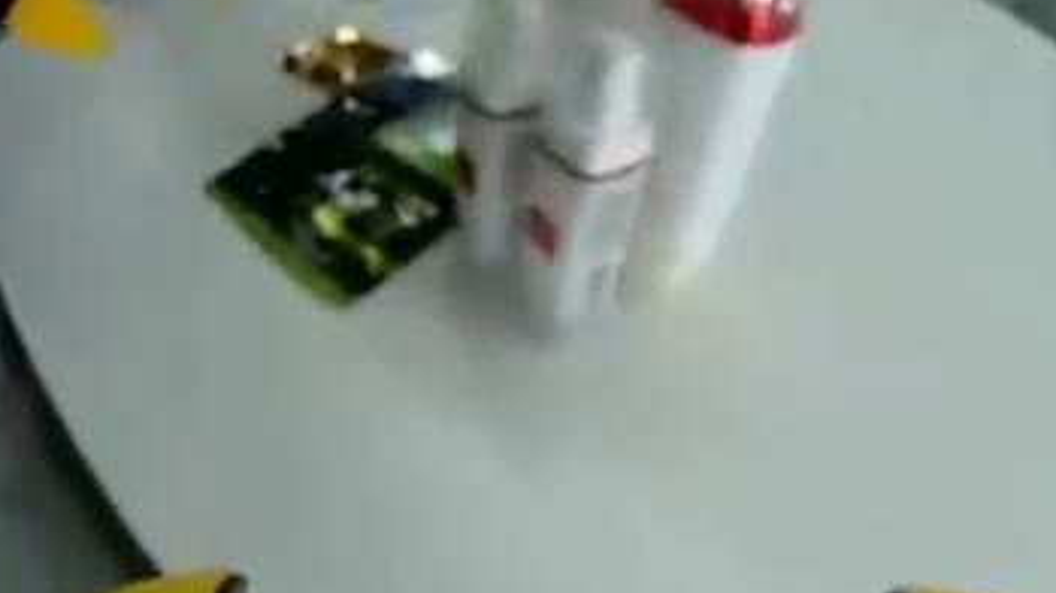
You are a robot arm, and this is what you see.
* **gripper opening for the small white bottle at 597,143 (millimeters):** 33
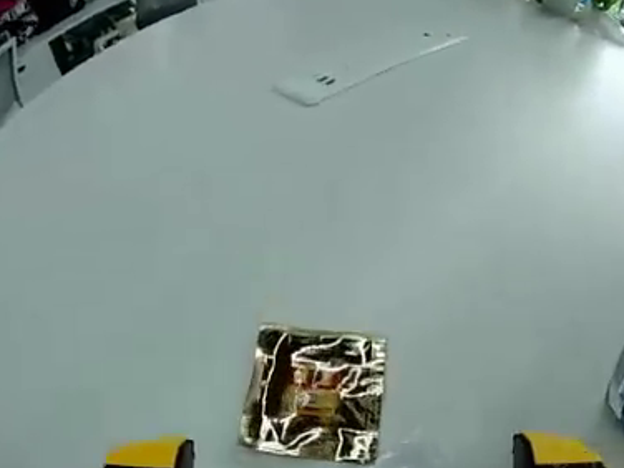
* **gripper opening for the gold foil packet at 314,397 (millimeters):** 62
